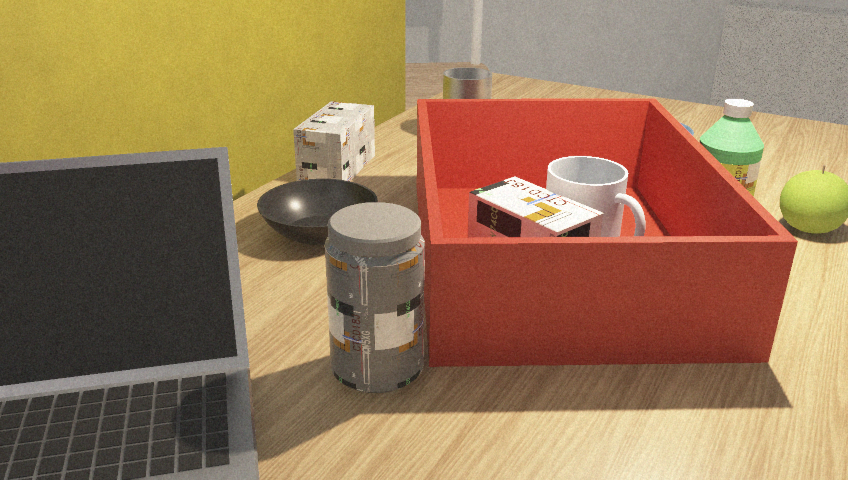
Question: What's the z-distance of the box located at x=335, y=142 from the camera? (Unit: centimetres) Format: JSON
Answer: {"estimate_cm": 102.5}

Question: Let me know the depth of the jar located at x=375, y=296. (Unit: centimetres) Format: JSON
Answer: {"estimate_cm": 61.9}

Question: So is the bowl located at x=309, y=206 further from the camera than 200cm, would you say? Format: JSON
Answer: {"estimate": false}

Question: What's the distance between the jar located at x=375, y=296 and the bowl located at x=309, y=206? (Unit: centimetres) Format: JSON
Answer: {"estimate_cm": 37.5}

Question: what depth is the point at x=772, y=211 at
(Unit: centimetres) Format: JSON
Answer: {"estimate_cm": 100.3}

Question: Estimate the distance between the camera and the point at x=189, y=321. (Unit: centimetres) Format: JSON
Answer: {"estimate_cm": 66.8}

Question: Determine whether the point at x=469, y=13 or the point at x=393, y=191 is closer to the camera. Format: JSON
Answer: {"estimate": "point at x=393, y=191"}

